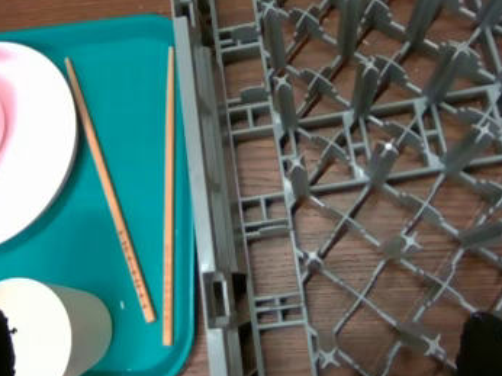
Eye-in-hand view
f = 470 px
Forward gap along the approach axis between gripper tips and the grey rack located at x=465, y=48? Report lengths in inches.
7.8 in
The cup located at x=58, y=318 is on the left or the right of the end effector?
left
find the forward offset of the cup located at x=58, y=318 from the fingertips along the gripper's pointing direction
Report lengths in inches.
5.5 in
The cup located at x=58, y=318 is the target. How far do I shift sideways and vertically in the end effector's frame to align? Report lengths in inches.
left: 4.1 in and down: 5.0 in
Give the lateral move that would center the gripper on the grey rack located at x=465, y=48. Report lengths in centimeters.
right: 13.0 cm
